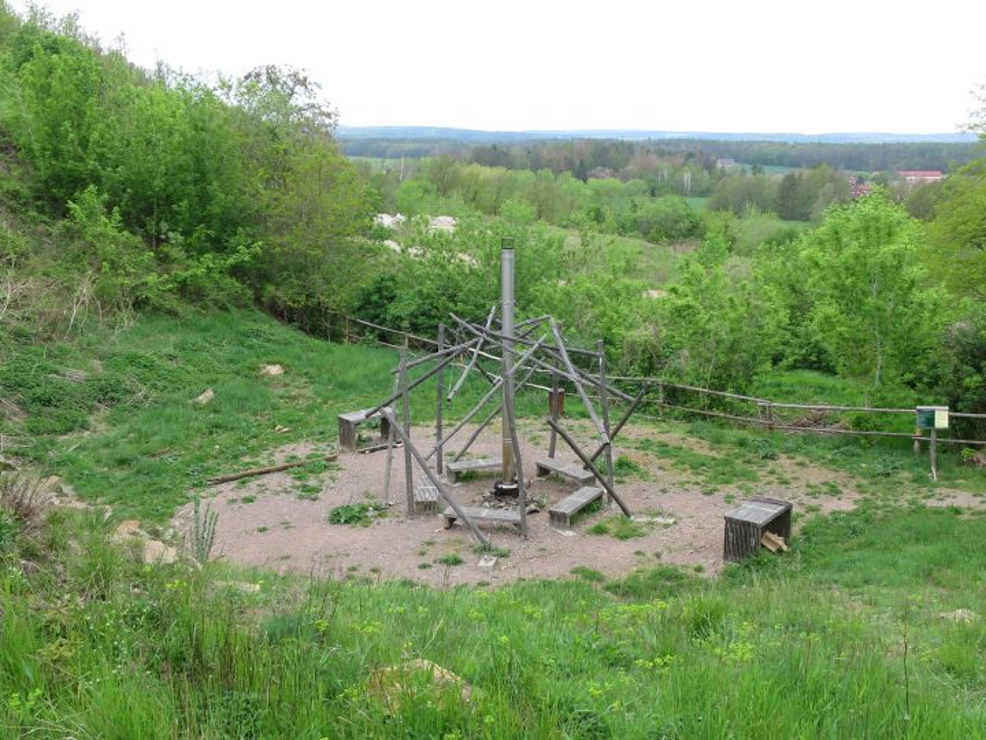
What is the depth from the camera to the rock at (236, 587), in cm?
556.2
